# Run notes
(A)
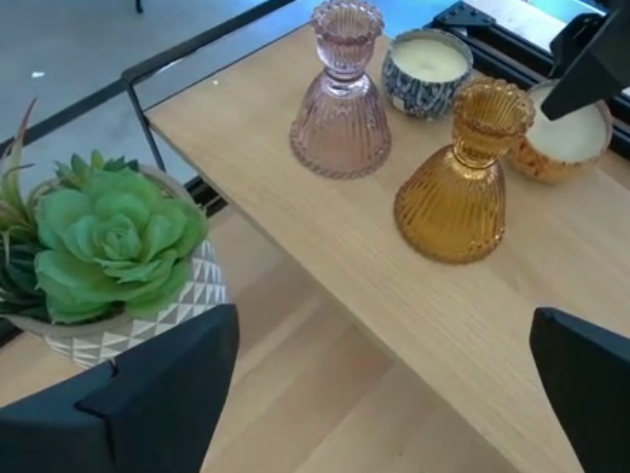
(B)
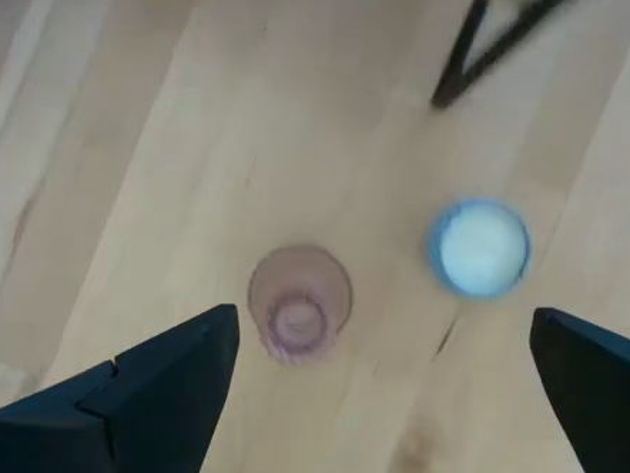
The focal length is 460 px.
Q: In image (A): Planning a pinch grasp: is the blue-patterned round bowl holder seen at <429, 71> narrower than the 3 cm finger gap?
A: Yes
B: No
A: B
